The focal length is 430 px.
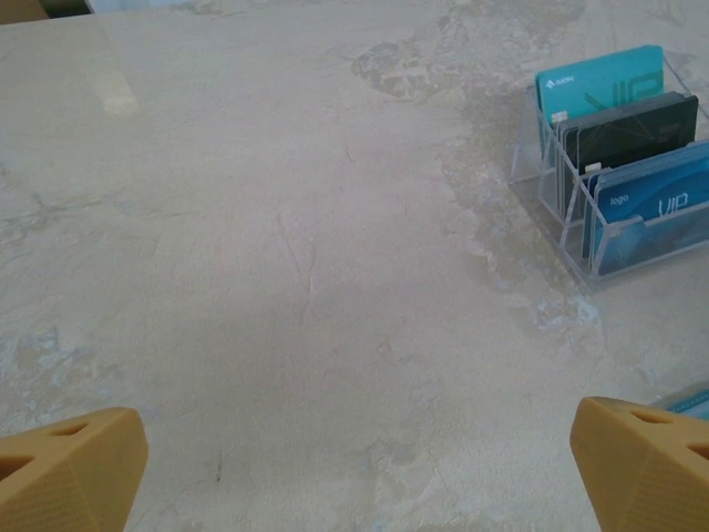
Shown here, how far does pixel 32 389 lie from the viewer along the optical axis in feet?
0.783

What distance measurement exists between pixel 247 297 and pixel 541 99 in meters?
0.217

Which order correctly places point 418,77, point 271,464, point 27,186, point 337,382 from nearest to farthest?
point 271,464 < point 337,382 < point 27,186 < point 418,77

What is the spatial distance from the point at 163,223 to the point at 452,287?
0.649 feet

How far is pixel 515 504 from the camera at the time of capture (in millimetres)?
207

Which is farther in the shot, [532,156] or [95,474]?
[532,156]

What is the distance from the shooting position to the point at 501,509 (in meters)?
0.207

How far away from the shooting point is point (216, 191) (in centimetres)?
30.9

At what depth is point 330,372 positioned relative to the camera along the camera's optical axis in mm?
241

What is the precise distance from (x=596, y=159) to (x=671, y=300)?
3.88 inches

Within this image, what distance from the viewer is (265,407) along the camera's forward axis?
0.762 ft

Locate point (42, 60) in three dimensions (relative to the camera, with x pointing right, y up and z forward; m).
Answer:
(-0.281, 0.185, 0.391)

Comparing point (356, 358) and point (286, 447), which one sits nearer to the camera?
point (286, 447)

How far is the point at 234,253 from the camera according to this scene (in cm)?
28.2

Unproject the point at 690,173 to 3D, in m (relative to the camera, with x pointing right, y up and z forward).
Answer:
(0.200, 0.053, 0.251)

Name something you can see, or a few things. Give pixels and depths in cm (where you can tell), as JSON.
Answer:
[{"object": "black card", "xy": [632, 126], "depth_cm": 25.4}, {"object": "blue card", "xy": [654, 200], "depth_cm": 25.0}, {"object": "clear plastic rack", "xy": [532, 166]}, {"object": "teal card", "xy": [604, 83], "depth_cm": 26.7}]

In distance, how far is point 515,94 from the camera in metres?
0.356

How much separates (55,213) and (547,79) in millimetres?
338
